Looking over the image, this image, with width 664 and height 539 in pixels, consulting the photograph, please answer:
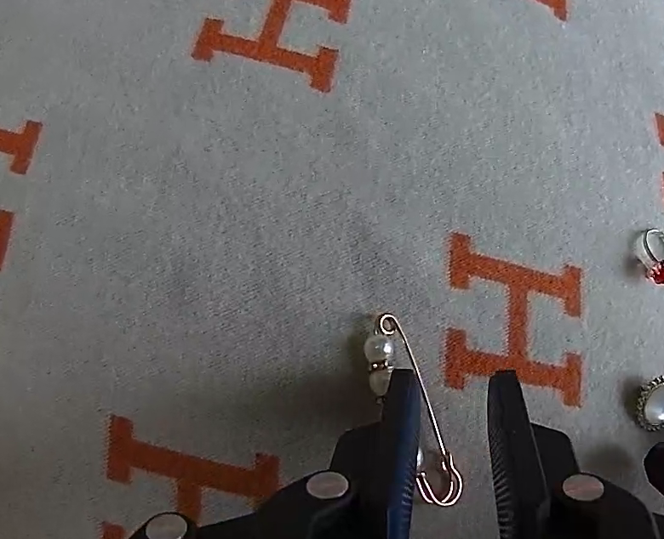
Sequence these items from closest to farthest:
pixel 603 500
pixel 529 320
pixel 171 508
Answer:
pixel 603 500 < pixel 171 508 < pixel 529 320

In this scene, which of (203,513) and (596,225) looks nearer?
(203,513)

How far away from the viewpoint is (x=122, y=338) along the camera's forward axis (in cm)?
13.0

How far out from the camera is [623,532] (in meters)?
0.062

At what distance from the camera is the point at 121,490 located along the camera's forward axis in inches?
4.74

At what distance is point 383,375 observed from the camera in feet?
0.446

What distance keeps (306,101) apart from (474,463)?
116mm

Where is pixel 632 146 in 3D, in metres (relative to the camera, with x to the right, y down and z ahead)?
(0.111, -0.047, 0.170)

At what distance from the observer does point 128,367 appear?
0.421 feet

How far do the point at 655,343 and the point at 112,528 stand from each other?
177 millimetres

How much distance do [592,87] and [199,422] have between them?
17.7 centimetres

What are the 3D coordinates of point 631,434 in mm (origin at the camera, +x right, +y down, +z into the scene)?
(94, 55, 143)

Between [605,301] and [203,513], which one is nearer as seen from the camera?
[203,513]

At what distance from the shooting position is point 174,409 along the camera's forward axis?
0.419 ft

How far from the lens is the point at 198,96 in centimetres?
14.8

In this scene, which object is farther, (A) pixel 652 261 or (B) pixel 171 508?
(A) pixel 652 261

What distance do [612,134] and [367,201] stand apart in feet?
0.327

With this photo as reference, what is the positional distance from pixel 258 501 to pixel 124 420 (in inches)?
1.57

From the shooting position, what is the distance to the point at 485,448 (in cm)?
13.7

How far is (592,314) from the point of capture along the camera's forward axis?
15.1 centimetres

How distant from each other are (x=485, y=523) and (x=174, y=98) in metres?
0.152

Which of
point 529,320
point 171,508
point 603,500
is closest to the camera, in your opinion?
point 603,500

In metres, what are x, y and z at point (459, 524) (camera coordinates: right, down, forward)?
(0.032, 0.072, 0.130)
